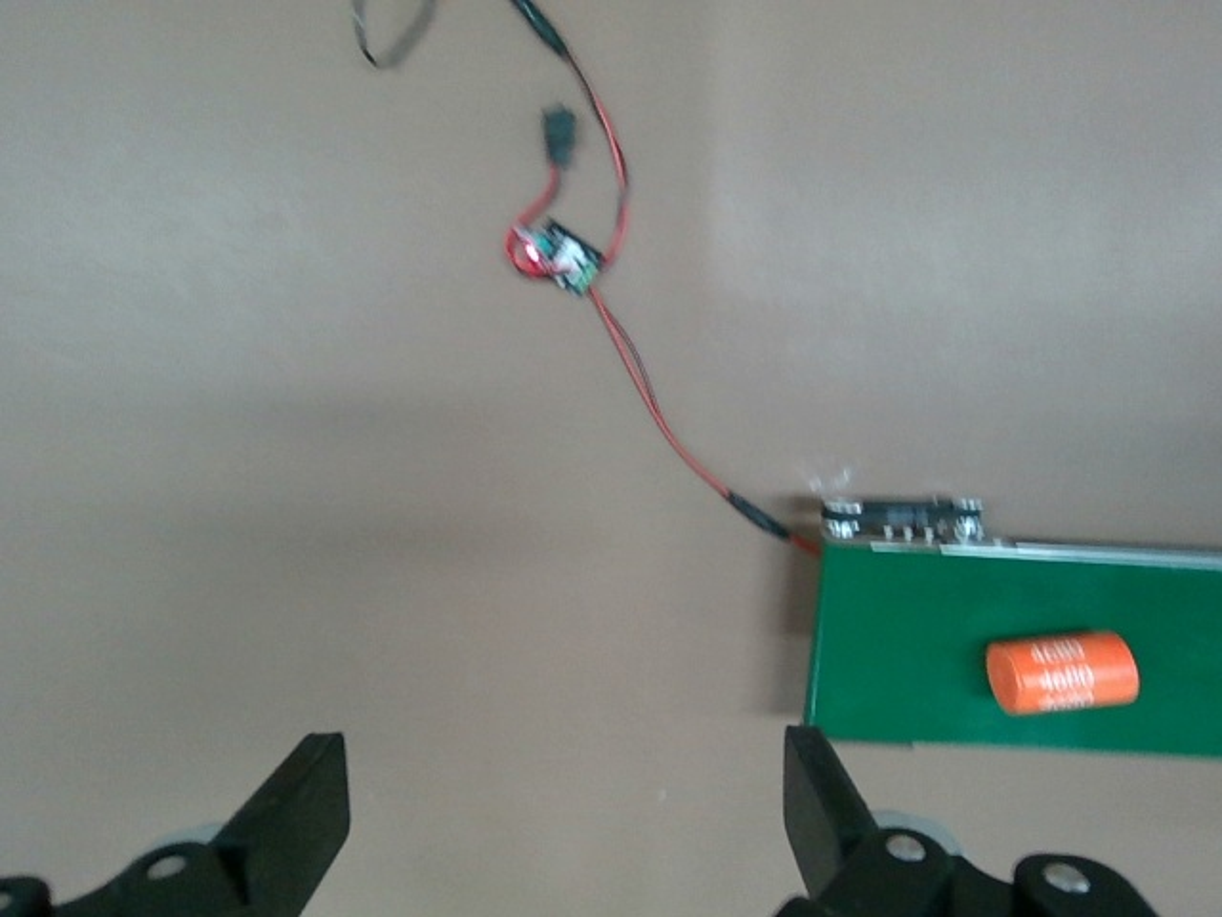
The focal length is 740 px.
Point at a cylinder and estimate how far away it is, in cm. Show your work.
Location: (1062, 669)
Endpoints: (1058, 634), (1066, 708)
Size in the image = √((1066 - 1058)² + (708 - 634)²) = 74 px
Real size ≈ 5.0 cm
Distance = focal length · real size / size in the image = 740 · 5.0 / 74 = 50.0 cm
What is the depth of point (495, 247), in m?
0.55
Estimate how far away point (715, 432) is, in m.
0.57
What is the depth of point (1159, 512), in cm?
57.3
